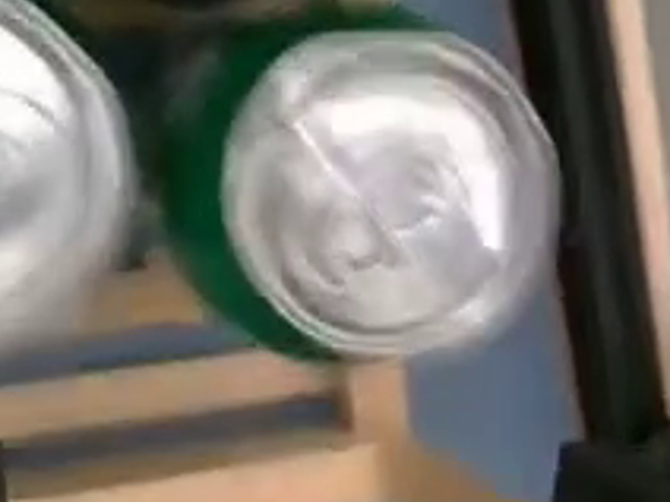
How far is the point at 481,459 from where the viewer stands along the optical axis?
0.317 m

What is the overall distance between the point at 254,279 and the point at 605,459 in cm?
6.2

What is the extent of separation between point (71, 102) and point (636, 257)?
20.7 cm

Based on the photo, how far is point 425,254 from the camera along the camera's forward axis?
0.156 meters

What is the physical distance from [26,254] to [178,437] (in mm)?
135

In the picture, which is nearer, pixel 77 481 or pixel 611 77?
pixel 77 481

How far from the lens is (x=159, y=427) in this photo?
0.273 metres

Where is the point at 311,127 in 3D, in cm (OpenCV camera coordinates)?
(-0.4, -1.7, 14.3)

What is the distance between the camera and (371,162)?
14.8 cm

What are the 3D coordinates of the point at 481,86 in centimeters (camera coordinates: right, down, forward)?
(2.0, -2.4, 15.5)

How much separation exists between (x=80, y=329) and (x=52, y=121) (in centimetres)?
12.0

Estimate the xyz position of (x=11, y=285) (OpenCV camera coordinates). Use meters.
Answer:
(-0.049, 0.005, 0.150)

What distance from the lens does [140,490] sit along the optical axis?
25.5 centimetres

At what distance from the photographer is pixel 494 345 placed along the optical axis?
0.315 meters

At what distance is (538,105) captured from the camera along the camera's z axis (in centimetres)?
31.1

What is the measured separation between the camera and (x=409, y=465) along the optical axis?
0.914ft

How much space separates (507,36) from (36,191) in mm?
190

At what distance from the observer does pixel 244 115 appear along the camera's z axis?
0.140 m

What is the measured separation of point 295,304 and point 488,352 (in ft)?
0.562
